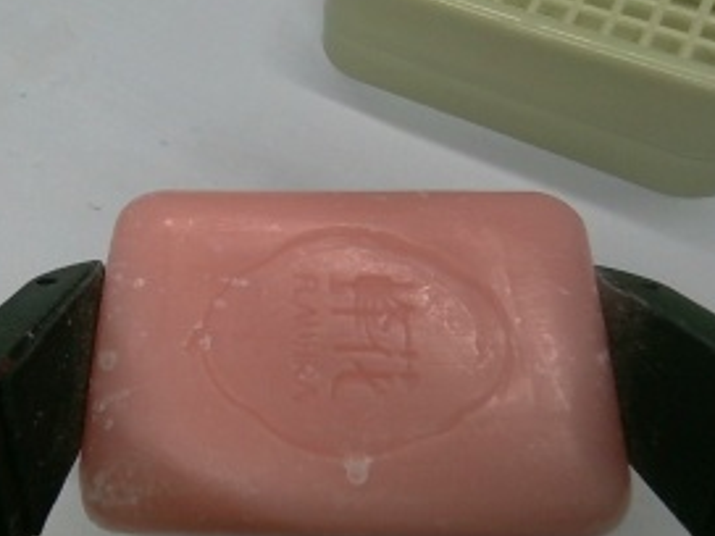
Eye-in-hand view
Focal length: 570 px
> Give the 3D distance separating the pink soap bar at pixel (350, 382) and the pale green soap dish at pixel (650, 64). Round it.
10cm
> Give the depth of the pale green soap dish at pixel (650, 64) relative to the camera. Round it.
12cm
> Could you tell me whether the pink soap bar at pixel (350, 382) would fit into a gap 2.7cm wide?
No
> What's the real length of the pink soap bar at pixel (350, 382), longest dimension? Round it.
7cm
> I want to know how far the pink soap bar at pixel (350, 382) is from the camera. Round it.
8cm
